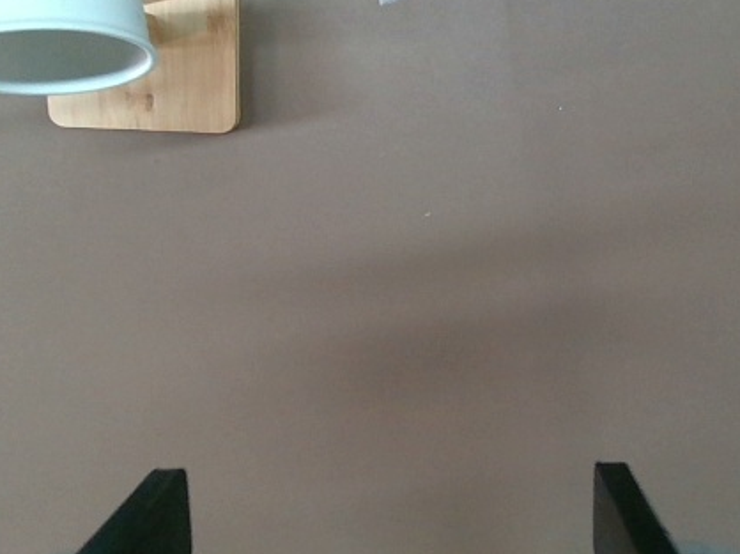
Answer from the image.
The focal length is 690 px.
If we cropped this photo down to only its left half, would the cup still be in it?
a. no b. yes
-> b
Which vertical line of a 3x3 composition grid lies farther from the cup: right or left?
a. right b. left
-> a
